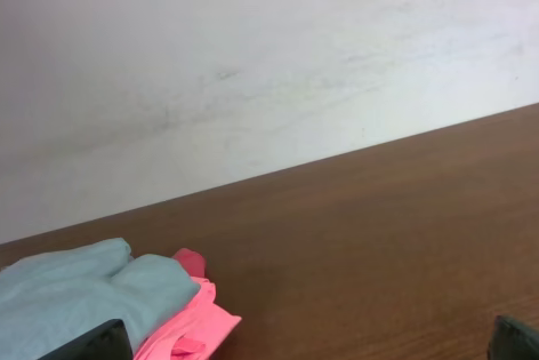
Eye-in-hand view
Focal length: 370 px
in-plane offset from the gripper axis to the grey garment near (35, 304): 0.178 m left / 0.089 m down.
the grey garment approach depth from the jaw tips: 0.113 m.
